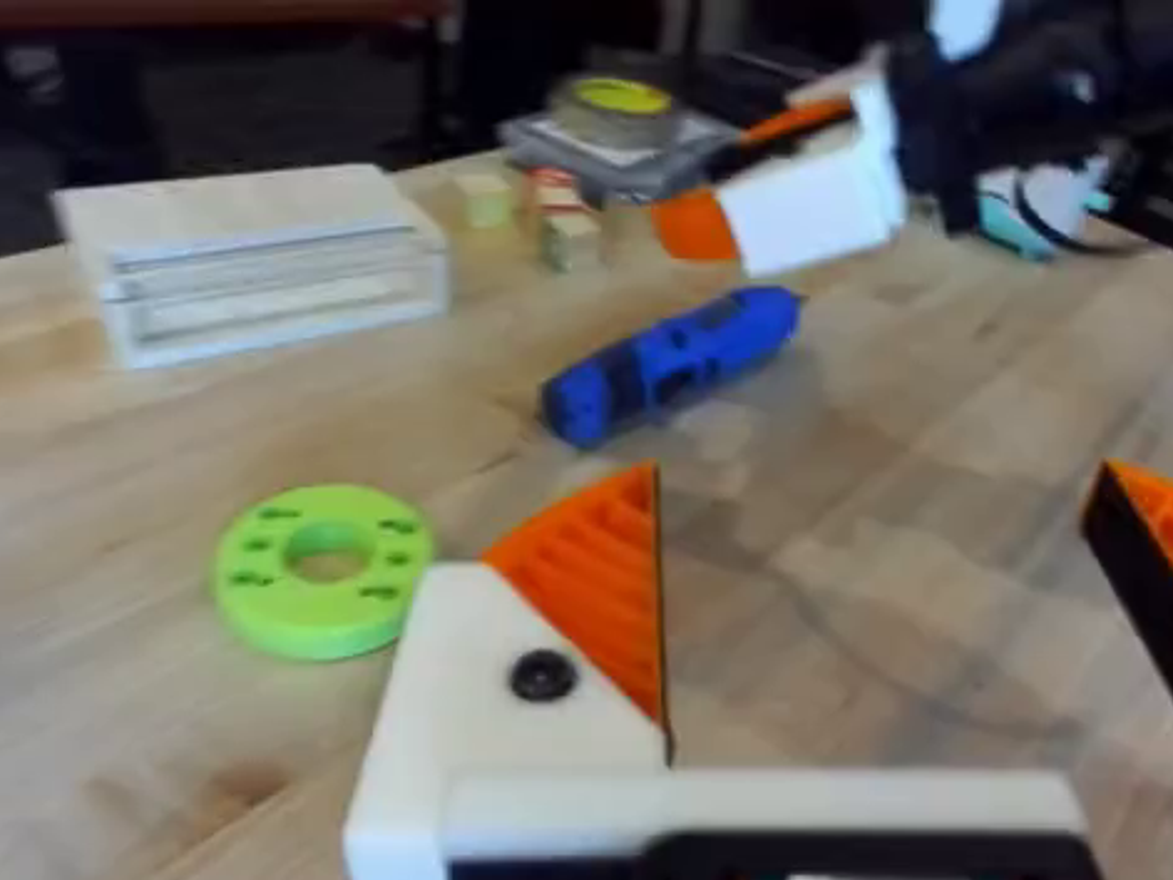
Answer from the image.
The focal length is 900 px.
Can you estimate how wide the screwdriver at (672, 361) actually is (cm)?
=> 5.0 cm
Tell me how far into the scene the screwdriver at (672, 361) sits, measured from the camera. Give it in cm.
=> 51.2 cm
